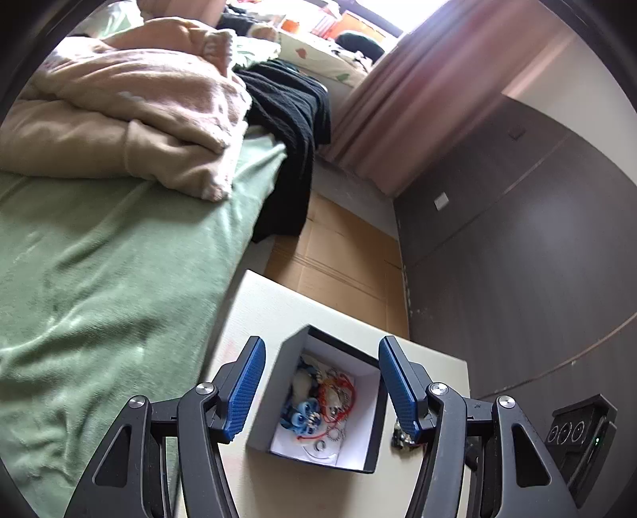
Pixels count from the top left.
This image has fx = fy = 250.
camera to point [388, 234] distance pls
Tell me briefly.
About 141.1 cm from the camera.
Straight-line distance, point [388, 234] to point [404, 112]? Tell me briefly.
The distance is about 75.0 cm.
Does the gap between the lens and point [245, 114] exceed 100 cm?
No
Where along the depth axis is point [413, 234], counting from the camera? Tell me briefly.
133.3 cm, roughly.
Measure how far point [285, 181] and point [267, 445] are from each other. Tell me briefly.
Straight line: 59.3 cm.
Depth to point [404, 112], please. Tell me briefly.
It's about 111.9 cm away.
Which of point [285, 181] and point [120, 373] is the camera farther from? Tell me briefly.
The farther one is point [285, 181].
What's the straight distance from point [120, 373] over to point [413, 234]? Tell me briefly.
My estimate is 142.1 cm.
